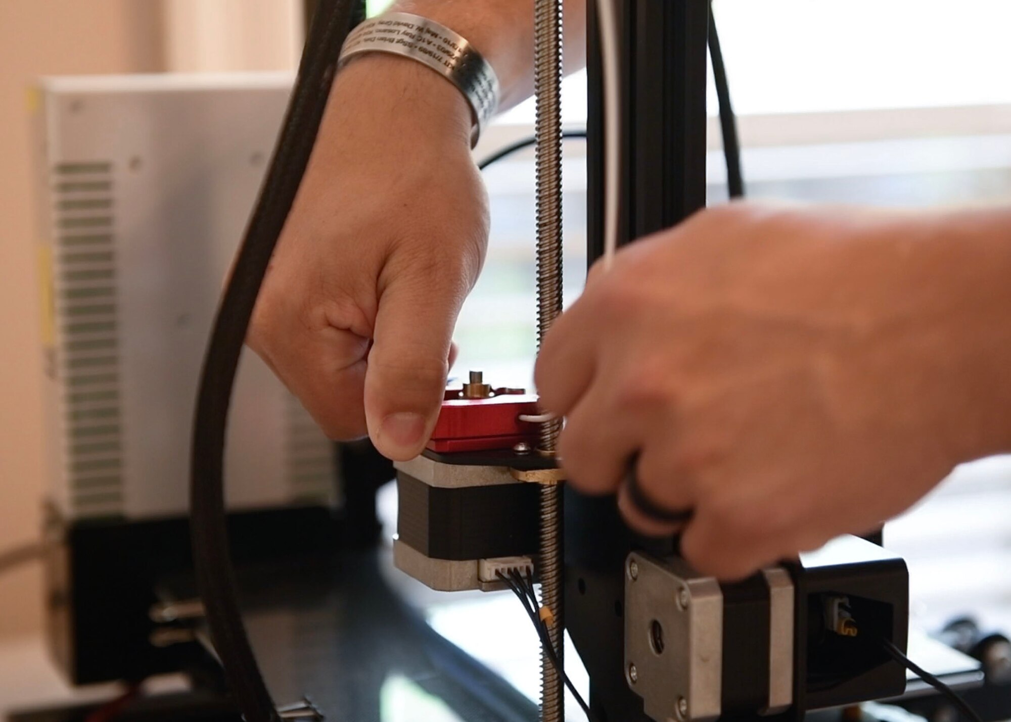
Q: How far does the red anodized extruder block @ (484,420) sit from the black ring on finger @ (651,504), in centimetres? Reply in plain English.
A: Looks like 11.1 cm.
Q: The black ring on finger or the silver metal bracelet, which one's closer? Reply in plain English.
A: The black ring on finger, I think.
